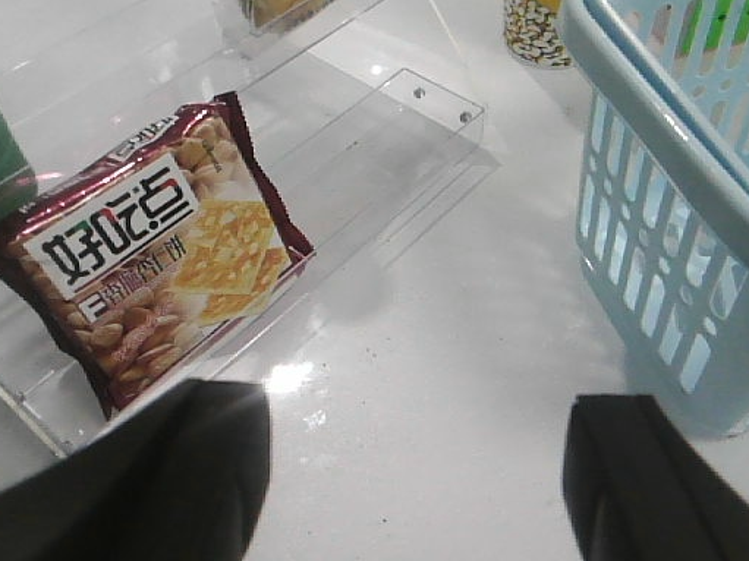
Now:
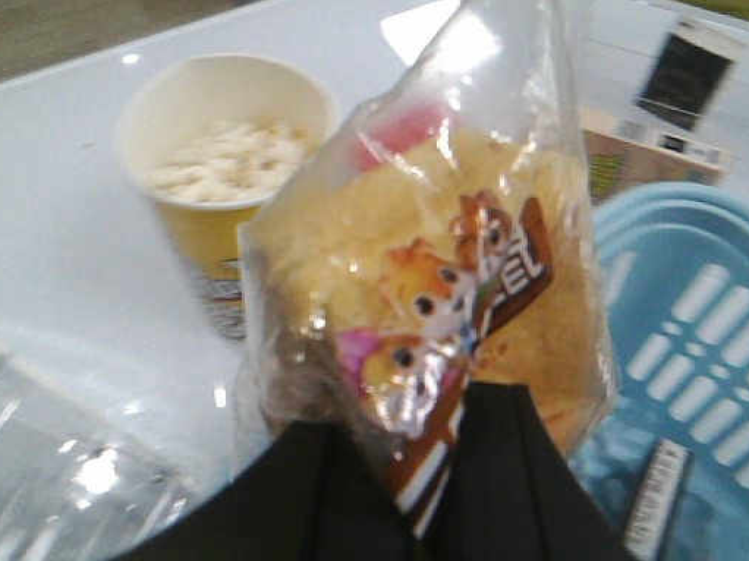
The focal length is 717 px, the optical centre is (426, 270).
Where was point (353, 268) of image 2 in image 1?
out of view
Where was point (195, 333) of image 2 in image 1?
[492, 55]
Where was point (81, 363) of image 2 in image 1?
[399, 56]
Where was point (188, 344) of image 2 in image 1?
[485, 60]
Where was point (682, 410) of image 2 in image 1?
out of view
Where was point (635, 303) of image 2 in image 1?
out of view
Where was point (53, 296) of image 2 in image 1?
[385, 13]
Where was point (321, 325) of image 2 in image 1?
out of view
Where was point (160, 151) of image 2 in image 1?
out of view
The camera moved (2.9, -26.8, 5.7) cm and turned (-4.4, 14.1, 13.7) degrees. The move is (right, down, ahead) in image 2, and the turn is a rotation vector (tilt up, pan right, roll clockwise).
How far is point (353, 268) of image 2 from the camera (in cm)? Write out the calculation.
Match in image 1: out of view, so can't triangulate
Depth by eye ~ 10.1 cm
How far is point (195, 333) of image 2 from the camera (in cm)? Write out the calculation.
Match in image 1: (492, 55)
Lens distortion: small
With the camera's turn undone = (492, 55) rotated by (4.4, -14.1, -13.7) degrees = (253, 1)
Shift in y = 1 - 333 = -332 px
Pixels from centre = 1 - 270 = -269 px
Depth = (focal length * move down - pixels from centre * move ahead) / shift = (717 * (-26.8) - (-269) * 5.7) / (-332) = (-19215.6 - (-1533.3)) / (-332) = -17682.3 / (-332) = 53.3 cm
